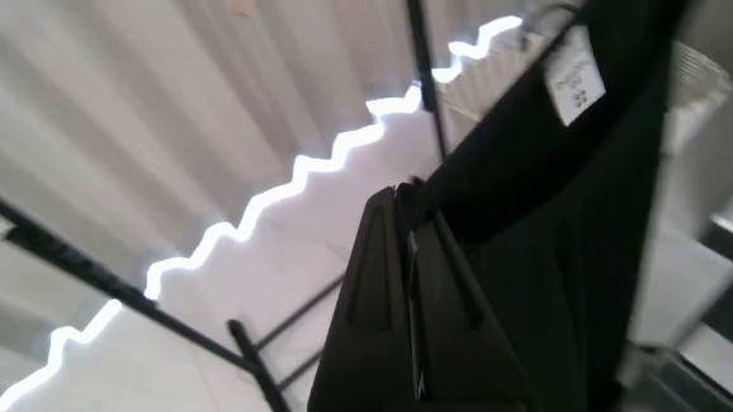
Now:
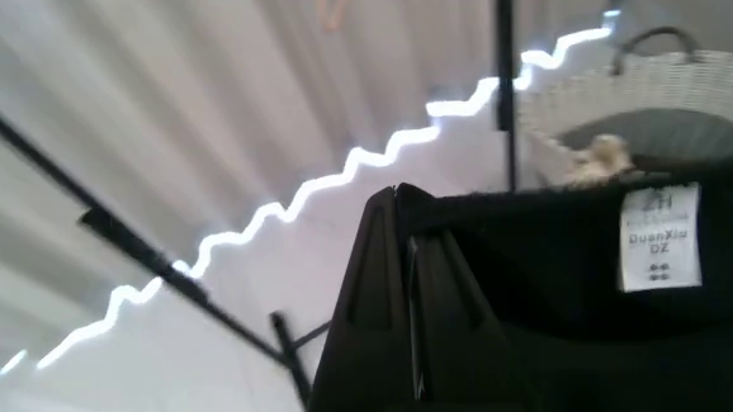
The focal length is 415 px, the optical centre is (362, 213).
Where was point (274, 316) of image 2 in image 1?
[231, 324]
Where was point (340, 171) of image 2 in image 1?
[289, 181]
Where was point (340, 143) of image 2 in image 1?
[286, 152]
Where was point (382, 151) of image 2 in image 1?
[328, 156]
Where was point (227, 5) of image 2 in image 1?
[146, 19]
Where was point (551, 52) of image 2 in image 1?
[475, 42]
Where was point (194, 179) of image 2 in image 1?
[133, 201]
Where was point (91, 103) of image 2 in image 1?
[8, 131]
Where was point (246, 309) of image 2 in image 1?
[205, 323]
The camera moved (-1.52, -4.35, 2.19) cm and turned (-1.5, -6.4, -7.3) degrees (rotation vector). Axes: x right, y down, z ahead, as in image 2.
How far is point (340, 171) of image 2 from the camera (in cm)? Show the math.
Same point in image 1: (289, 181)
Lens distortion: small
With the camera's turn undone = (289, 181) rotated by (1.5, 6.4, 7.3) degrees = (341, 165)
Parallax in y = 165 − 171 = -6 px, too small to triangulate
Estimated depth ≈ 154.0 cm
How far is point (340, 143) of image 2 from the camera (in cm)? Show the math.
Same point in image 1: (286, 152)
Lens distortion: small
With the camera's turn undone = (286, 152) rotated by (1.5, 6.4, 7.3) degrees = (342, 136)
Parallax in y = 136 − 143 = -7 px, too small to triangulate
Estimated depth ≈ 146.0 cm
